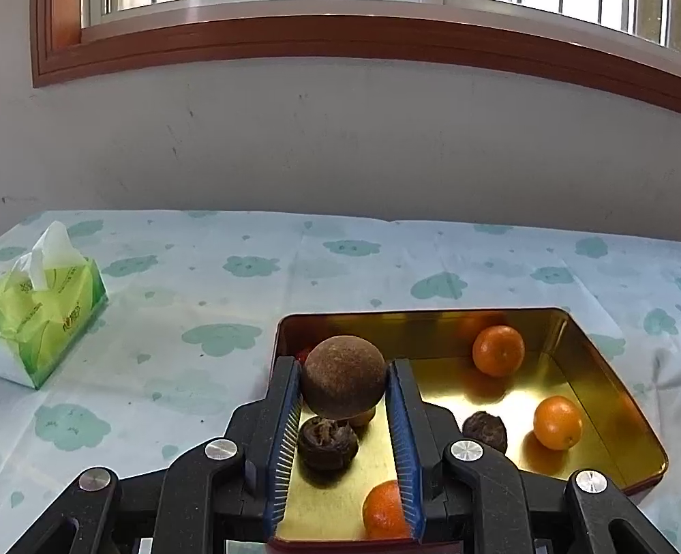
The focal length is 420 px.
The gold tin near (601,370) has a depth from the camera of 25.9 cm.
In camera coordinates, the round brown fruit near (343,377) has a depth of 11.2 cm.
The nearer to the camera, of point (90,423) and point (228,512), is point (228,512).
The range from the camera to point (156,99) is 63.2 cm.
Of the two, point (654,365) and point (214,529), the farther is point (654,365).
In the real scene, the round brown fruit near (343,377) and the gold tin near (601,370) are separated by 24.4 cm, point to point.
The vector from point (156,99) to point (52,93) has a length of 25.7 cm.
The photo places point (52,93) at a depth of 62.8 cm.
